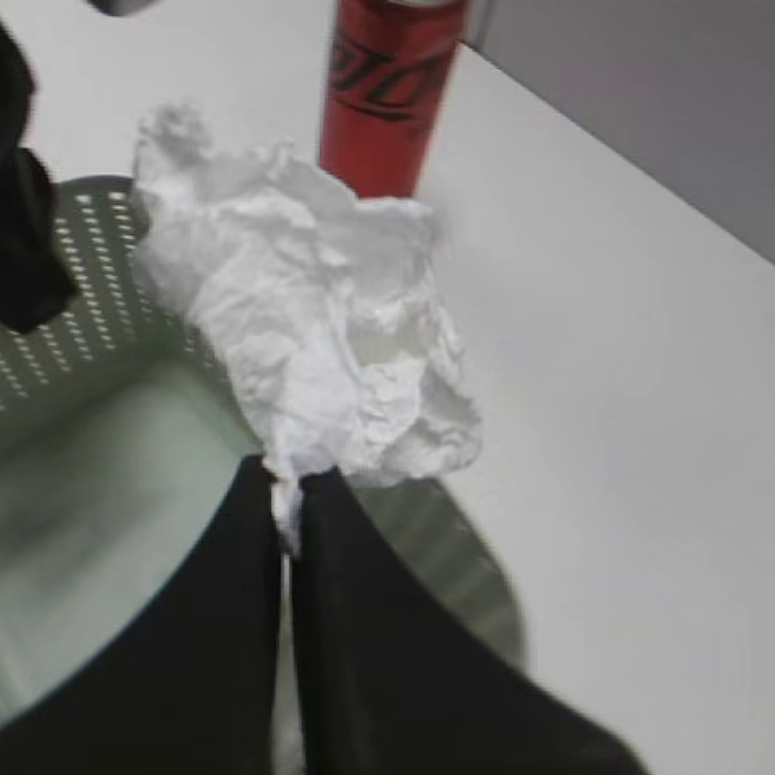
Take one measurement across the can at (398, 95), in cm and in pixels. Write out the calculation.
Physical size ≈ 4.5 cm
Endpoints: (327, 87), (441, 101)
Apparent size = √((441 − 327)² + (101 − 87)²) = 115 px
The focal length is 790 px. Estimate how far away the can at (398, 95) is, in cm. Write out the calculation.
Depth = focal length × physical size / apparent size = 790 × 4.5 / 115 = 30.9 cm
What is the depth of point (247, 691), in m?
0.07
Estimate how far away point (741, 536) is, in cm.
34.7
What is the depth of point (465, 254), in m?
0.42
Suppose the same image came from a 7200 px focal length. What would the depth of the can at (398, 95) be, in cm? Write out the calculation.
Depth = focal length × physical size / apparent size = 7200 × 4.5 / 115 = 281.7 cm
